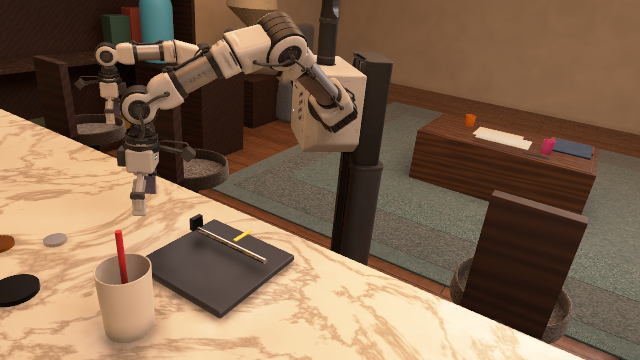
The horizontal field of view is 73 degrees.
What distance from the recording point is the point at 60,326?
0.727 metres

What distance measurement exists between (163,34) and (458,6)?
454.7 centimetres

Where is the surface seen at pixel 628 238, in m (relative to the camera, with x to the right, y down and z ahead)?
(2.196, 0.416, 3.104)

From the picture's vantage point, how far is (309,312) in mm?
809

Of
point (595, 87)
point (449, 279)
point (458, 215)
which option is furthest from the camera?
point (595, 87)

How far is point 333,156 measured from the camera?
4032 millimetres

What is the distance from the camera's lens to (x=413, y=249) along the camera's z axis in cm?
274.2

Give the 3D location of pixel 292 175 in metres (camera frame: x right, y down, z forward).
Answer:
(-0.226, -0.037, 3.576)

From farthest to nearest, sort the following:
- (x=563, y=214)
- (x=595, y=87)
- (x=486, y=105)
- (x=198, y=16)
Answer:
1. (x=486, y=105)
2. (x=595, y=87)
3. (x=198, y=16)
4. (x=563, y=214)

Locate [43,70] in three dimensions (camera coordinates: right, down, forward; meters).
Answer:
(-1.312, -0.520, 2.070)

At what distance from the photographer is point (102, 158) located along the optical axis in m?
1.341

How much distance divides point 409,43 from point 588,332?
5.596 metres

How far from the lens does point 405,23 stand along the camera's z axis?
688.9cm

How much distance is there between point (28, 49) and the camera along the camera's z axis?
3.285m

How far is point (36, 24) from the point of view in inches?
129.17

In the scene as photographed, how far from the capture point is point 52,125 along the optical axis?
2190 millimetres

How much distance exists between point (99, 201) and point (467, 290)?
1018 mm

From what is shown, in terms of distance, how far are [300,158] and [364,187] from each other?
2401 millimetres

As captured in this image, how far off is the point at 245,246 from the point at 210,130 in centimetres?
283.8

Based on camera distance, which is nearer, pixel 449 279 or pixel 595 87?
pixel 449 279

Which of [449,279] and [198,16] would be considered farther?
[198,16]

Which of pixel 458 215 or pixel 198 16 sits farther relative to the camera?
pixel 198 16

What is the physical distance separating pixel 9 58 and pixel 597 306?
4.190 metres
